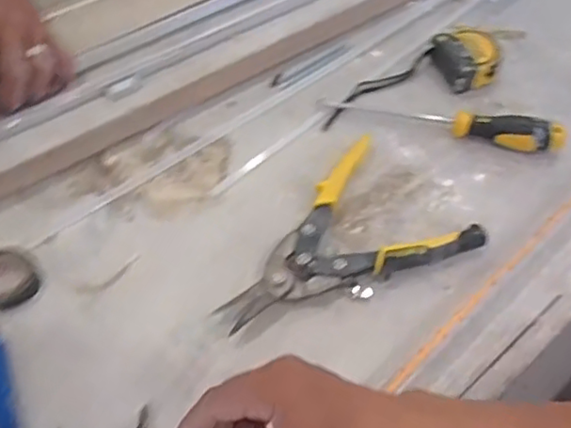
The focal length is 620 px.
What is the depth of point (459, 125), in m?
0.622
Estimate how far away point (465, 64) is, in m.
0.673
